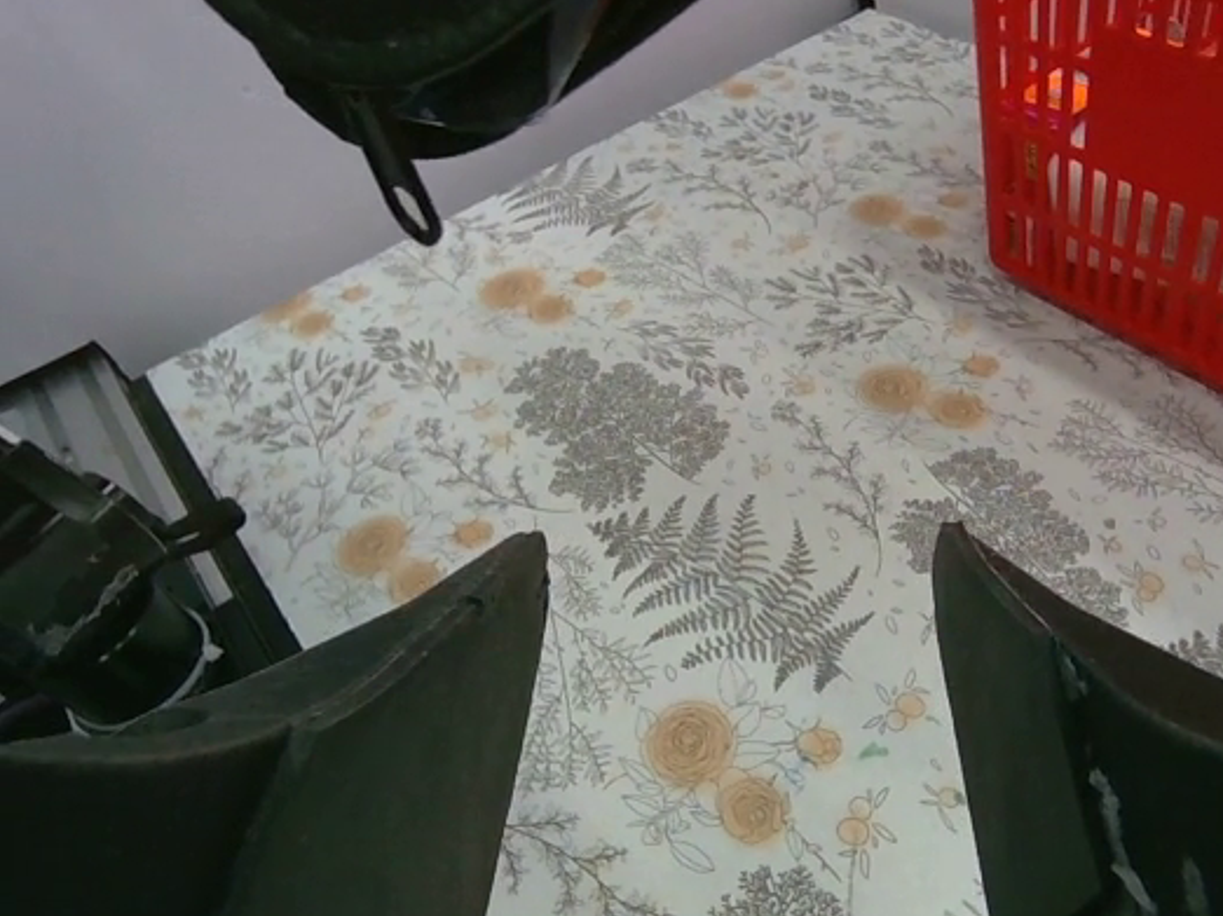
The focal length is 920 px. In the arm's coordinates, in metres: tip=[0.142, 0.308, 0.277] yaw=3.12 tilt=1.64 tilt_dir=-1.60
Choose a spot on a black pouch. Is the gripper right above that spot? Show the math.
Black pouch: at (427, 3)
Going straight down, the gripper lands at: (739, 555)
Error right in the picture ≈ -0.019 m
Error up in the picture ≈ 0.001 m
Picture right, in the arm's axes = (cos(yaw), sin(yaw)) = (cos(3.12), sin(3.12)) = (-1.000, 0.022)
Picture up, in the arm's axes = (-sin(yaw), cos(yaw)) = (-0.022, -1.000)
Move = error right * picture right + error up * picture up = -0.019 * (-1.000, 0.022) + 0.001 * (-0.022, -1.000) = (0.019, -0.001) m
Goal = tip + move = (0.142, 0.308) + (0.019, -0.001) = (0.161, 0.307) m
Distance to move = sqrt(0.019^2 + (-0.001)^2) = 0.019 m
Lined up (within 0.02 m)? 0.019 < 0.02, so yes
